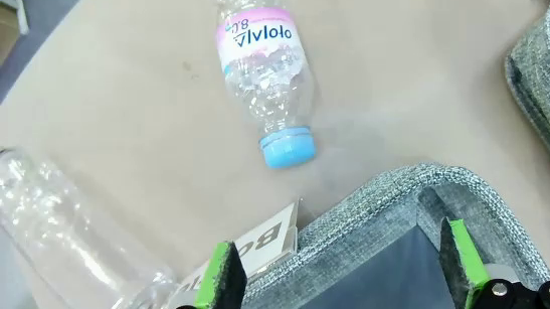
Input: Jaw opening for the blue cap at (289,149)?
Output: 3.2 cm
